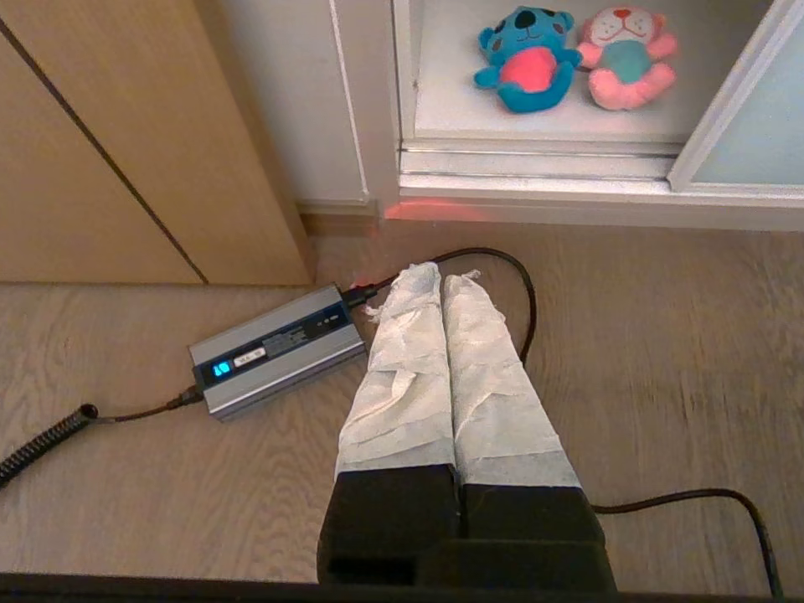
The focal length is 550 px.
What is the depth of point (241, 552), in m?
0.698
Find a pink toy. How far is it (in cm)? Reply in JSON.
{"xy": [628, 55], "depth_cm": 79.0}
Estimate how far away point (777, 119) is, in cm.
65.9
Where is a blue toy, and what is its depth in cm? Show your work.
Position in the image: (529, 57)
Edges: (485, 55), (577, 66)
Size in the image = sqrt((577 - 485)^2 + (66 - 55)^2) = 93 px
Physical size: about 14.4 cm
Distance from the camera = focal length * physical size / size in the image = 550 * 14.4 / 93 = 85.2 cm
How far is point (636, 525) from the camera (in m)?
0.670
